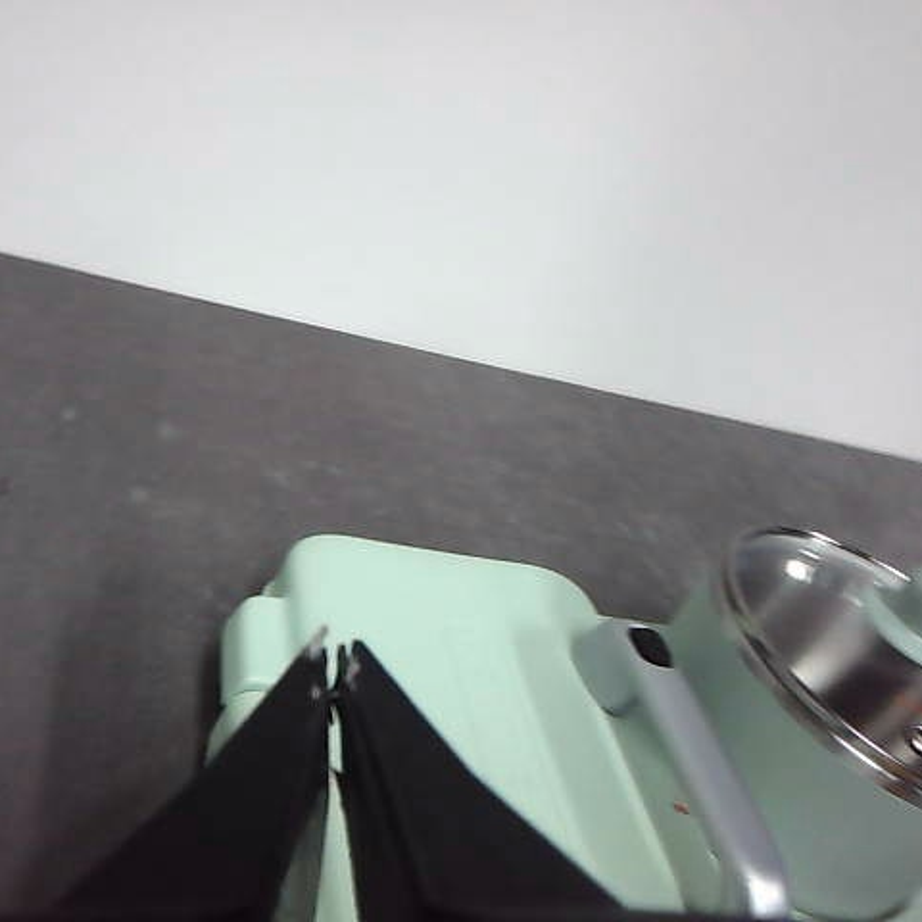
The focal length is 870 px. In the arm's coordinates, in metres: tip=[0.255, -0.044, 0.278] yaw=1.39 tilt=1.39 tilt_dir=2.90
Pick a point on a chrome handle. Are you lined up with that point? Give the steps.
Chrome handle: pixel (621, 657)
Going straight down, the gripper lands: below the image
Gap right in the image ≈ 0.166 m
Gap up in the image ≈ 0.172 m
Image right, in the arm's axes = (cos(yaw), sin(yaw)) = (cos(1.39), sin(1.39)) = (0.180, 0.984)
Image up, in the arm's axes = (-sin(yaw), cos(yaw)) = (-0.984, 0.180)
Move = gap right * image right + gap up * image up = 0.166 * (0.180, 0.984) + 0.172 * (-0.984, 0.180) = (-0.139, 0.194) m
New position = tip + move = (0.255, -0.044) + (-0.139, 0.194) = (0.116, 0.150) m
Distance to move = sqrt((-0.139)^2 + 0.194^2) = 0.239 m
Lined up (within 0.02 m)? 0.239 >= 0.02, so no
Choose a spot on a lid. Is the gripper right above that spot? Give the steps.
Lid: pixel (809, 600)
Going straight down, the gripper lands: below the image
Gap right in the image ≈ 0.285 m
Gap up in the image ≈ 0.239 m
Image right, in the arm's axes = (cos(yaw), sin(yaw)) = (cos(1.39), sin(1.39)) = (0.180, 0.984)
Image up, in the arm's axes = (-sin(yaw), cos(yaw)) = (-0.984, 0.180)
Move = gap right * image right + gap up * image up = 0.285 * (0.180, 0.984) + 0.239 * (-0.984, 0.180) = (-0.184, 0.323) m
New position = tip + move = (0.255, -0.044) + (-0.184, 0.323) = (0.071, 0.279) m
Distance to move = sqrt((-0.184)^2 + 0.323^2) = 0.372 m
Lined up (within 0.02 m)? 0.372 >= 0.02, so no
